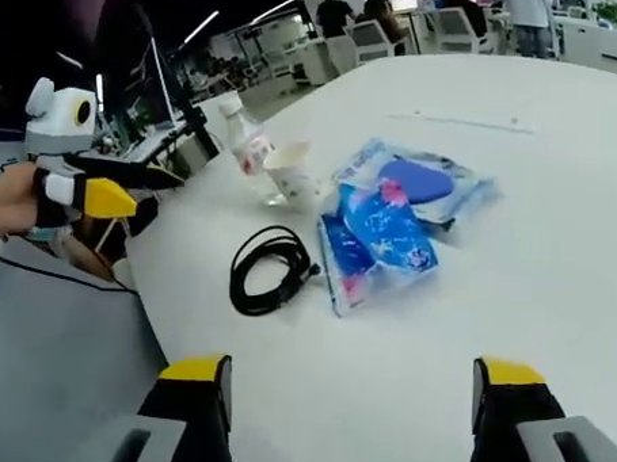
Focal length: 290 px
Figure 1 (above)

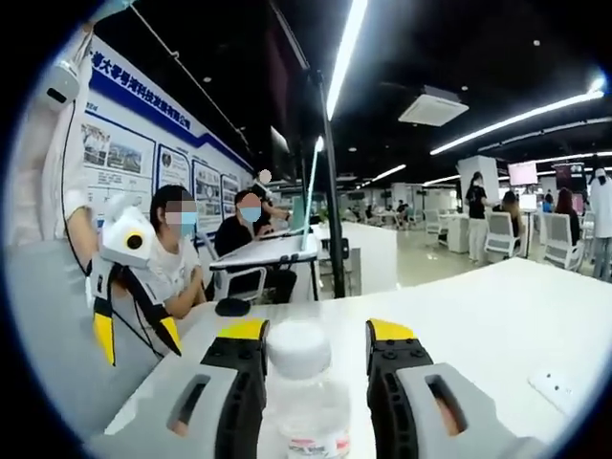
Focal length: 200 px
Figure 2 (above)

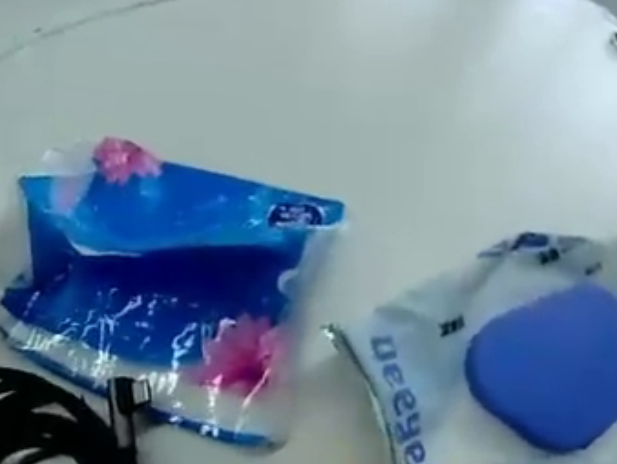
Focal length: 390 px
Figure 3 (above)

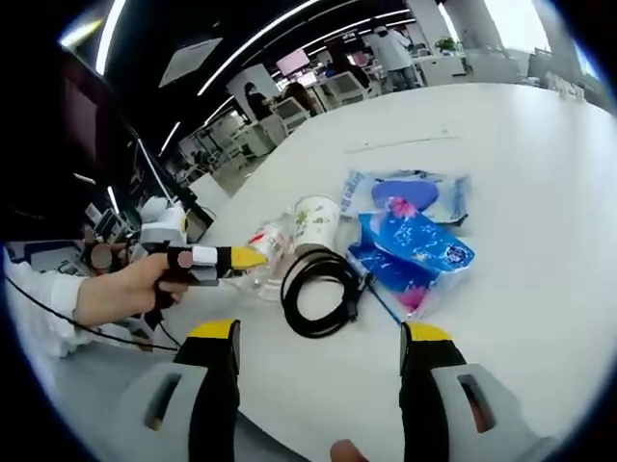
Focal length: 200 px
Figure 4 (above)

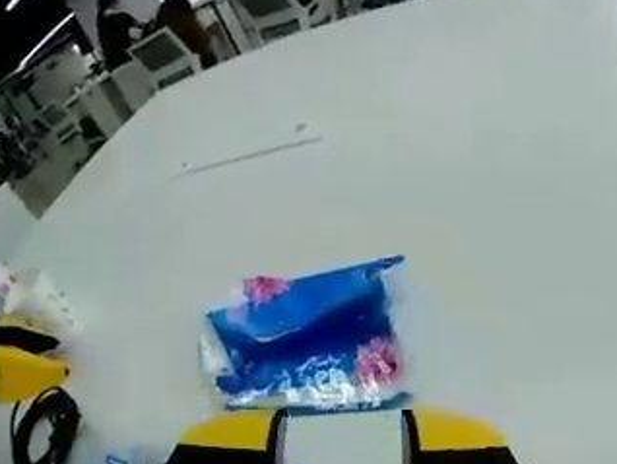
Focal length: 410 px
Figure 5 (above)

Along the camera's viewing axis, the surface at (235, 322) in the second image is 0.426 m out.
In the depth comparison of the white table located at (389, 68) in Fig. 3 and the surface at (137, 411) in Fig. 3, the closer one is the surface at (137, 411) in Fig. 3.
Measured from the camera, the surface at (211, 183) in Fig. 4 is 1.914 m away.
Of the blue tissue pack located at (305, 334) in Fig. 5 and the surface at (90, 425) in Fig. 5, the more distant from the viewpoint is the surface at (90, 425) in Fig. 5.
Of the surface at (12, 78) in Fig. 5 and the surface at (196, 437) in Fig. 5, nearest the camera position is the surface at (196, 437) in Fig. 5.
